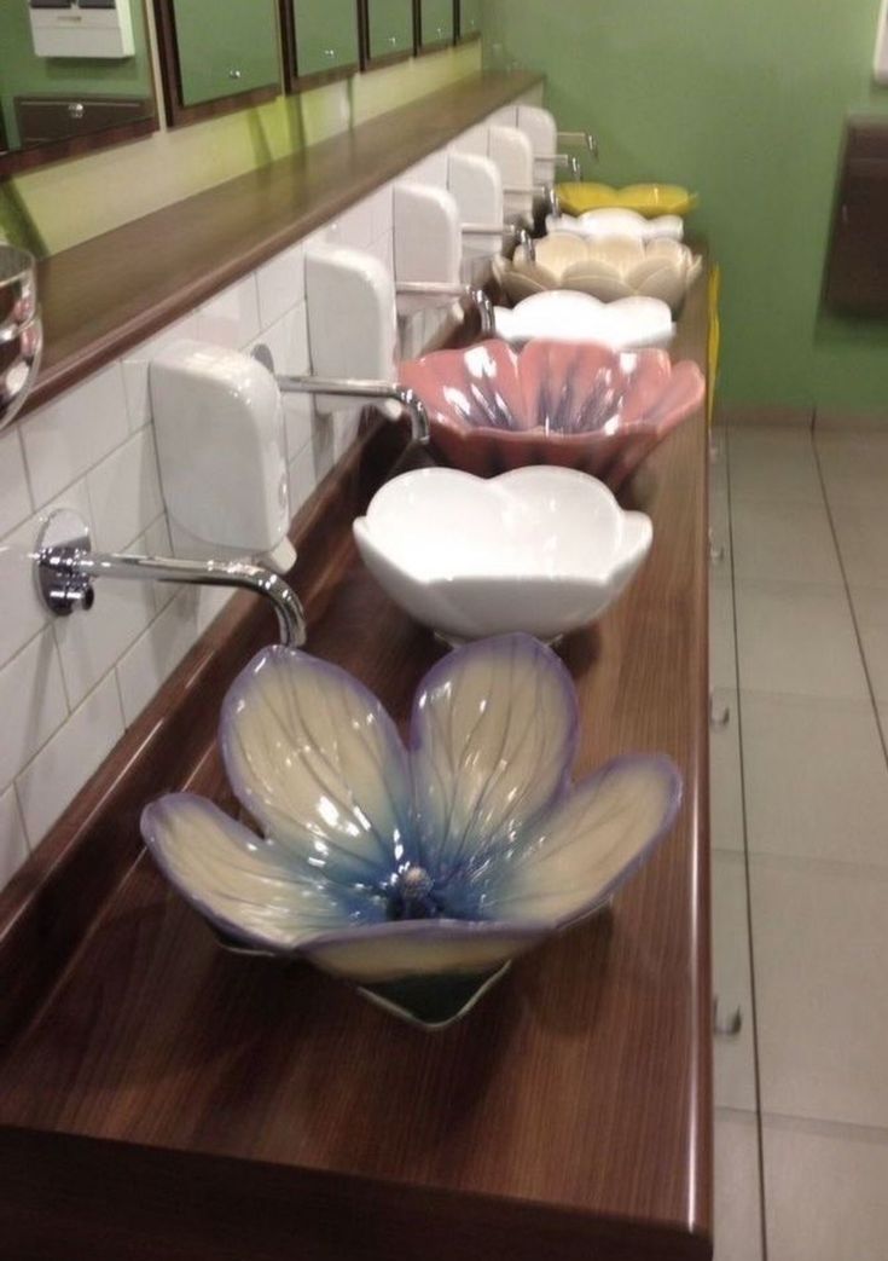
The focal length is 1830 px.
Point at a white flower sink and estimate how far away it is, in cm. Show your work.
Position in the image: (500, 550)
Edges: (359, 545), (646, 553)
Size in the image = sqrt((646 - 359)^2 + (553 - 545)^2) = 287 px
Actual size ≈ 32.3 cm
Distance from the camera = focal length * actual size / size in the image = 1830 * 32.3 / 287 = 206.0 cm
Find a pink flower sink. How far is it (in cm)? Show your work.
Position in the image: (552, 406)
Edges: (404, 383), (698, 406)
Size in the image = sqrt((698 - 404)^2 + (406 - 383)^2) = 295 px
Actual size ≈ 38.9 cm
Distance from the camera = focal length * actual size / size in the image = 1830 * 38.9 / 295 = 241.3 cm
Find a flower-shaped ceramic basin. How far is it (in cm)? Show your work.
Position in the image: (411, 821)
Edges: (146, 840), (675, 802)
Size in the image = sqrt((675 - 146)^2 + (840 - 802)^2) = 530 px
Actual size ≈ 47.3 cm
Distance from the camera = focal length * actual size / size in the image = 1830 * 47.3 / 530 = 163.3 cm
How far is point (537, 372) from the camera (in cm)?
246.1
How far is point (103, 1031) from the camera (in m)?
1.537
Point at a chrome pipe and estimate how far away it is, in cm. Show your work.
Position in the image: (88, 566)
Edges: (33, 556), (300, 605)
Size in the image = sqrt((300 - 33)^2 + (605 - 556)^2) = 271 px
Actual size ≈ 23.4 cm
Distance from the camera = focal length * actual size / size in the image = 1830 * 23.4 / 271 = 158.0 cm
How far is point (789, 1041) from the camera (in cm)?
251.2
